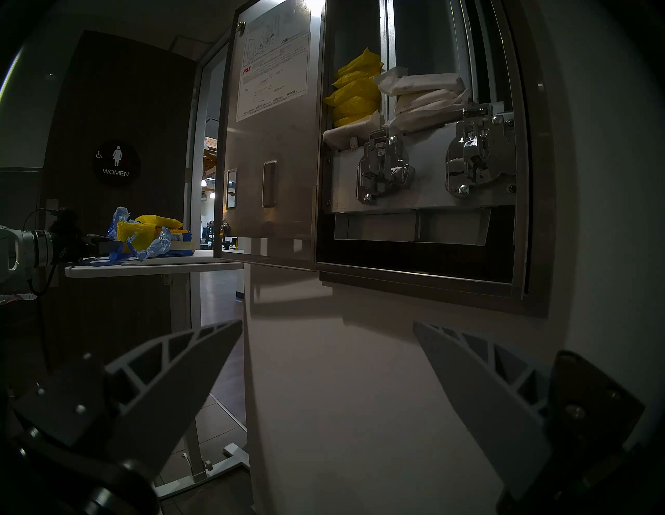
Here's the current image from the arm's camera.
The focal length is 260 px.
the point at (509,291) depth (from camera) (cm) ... 22.5
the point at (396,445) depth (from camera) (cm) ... 36.7
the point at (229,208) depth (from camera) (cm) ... 56.4
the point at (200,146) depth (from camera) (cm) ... 177.5
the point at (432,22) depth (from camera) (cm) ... 29.3
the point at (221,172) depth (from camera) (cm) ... 58.1
